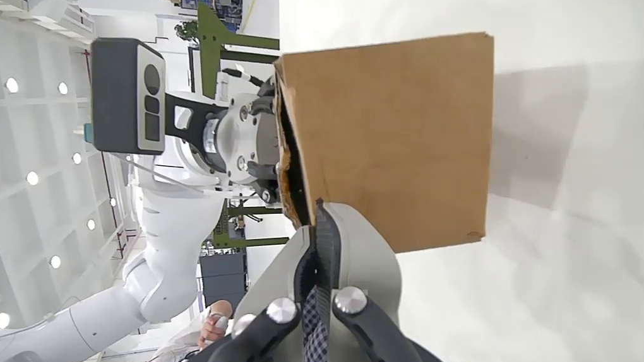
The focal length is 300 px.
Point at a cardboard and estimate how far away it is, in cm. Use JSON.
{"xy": [386, 129], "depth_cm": 12.5}
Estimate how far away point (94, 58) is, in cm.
16.6
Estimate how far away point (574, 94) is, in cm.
12.1
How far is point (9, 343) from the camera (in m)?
0.398
